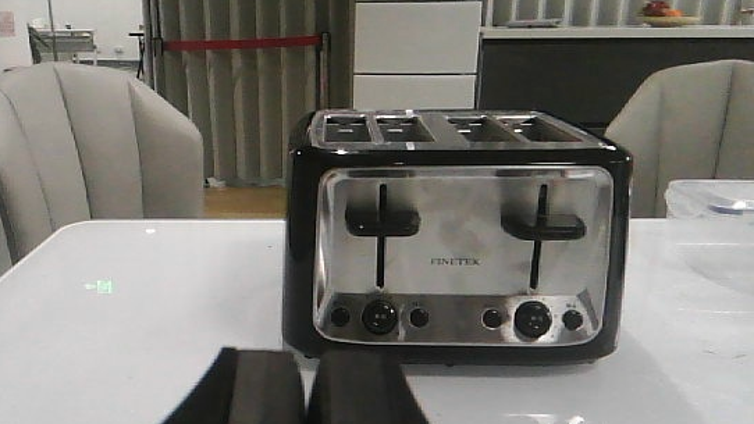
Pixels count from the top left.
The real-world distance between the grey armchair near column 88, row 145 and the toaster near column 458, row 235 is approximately 1215 millimetres.
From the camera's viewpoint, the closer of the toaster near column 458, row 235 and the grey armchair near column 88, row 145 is the toaster.
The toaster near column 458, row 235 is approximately 248 millimetres in width.
